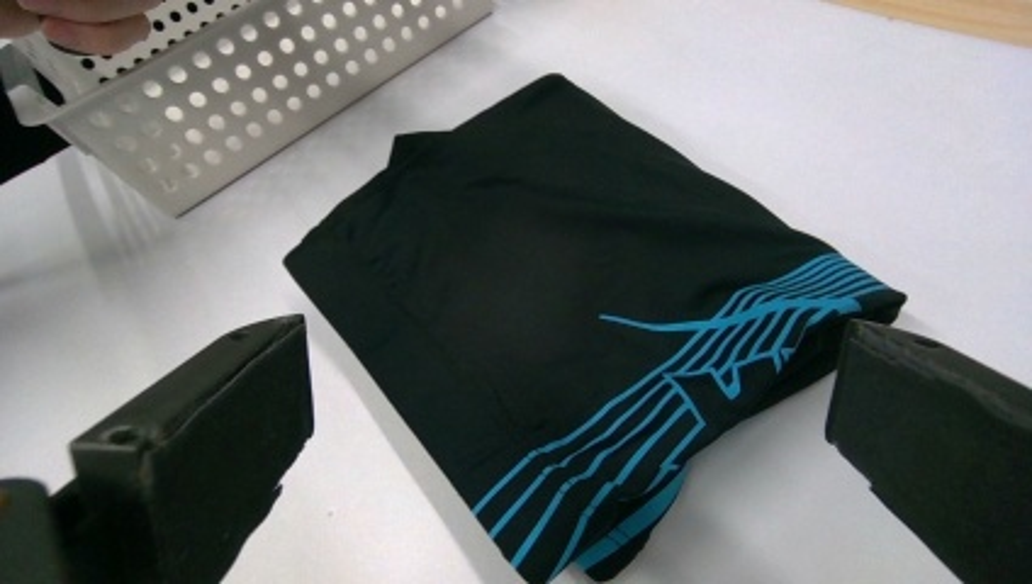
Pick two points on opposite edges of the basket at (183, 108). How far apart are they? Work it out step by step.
Real span ≈ 24.8 cm
Edges: (65, 137), (462, 30)
Span in pixels = √((462 − 65)² + (137 − 30)²) = 411 px
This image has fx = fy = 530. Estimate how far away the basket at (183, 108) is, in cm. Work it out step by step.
Depth = focal length × real span ÷ span in pixels = 530 × 24.8 ÷ 411 = 32.0 cm
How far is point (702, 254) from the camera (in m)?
0.201
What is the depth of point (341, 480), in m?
0.204
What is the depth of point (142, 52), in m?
0.422
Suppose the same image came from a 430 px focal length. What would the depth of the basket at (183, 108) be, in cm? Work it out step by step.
Depth = focal length × real span ÷ span in pixels = 430 × 24.8 ÷ 411 = 25.9 cm
